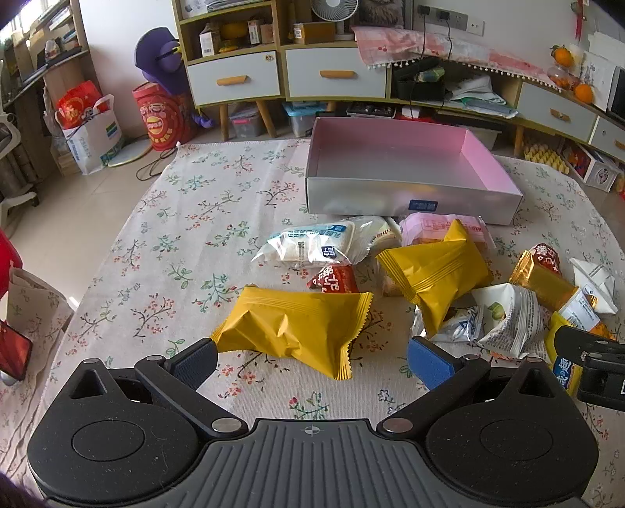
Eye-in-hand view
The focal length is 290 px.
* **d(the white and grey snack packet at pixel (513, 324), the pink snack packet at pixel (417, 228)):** 13.1 cm
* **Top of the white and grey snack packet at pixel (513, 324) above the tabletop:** 4.9 cm
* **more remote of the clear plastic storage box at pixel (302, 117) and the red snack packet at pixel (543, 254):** The clear plastic storage box
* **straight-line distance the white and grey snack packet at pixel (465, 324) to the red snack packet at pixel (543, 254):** 13.3 cm
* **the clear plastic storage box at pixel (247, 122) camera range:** 108.9 cm
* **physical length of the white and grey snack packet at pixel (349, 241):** 12.9 cm
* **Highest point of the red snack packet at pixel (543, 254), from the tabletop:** 3.3 cm
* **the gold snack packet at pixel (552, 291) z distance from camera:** 21.3 cm
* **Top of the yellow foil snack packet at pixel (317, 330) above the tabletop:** 4.5 cm
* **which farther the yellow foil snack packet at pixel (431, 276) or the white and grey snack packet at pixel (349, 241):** The white and grey snack packet
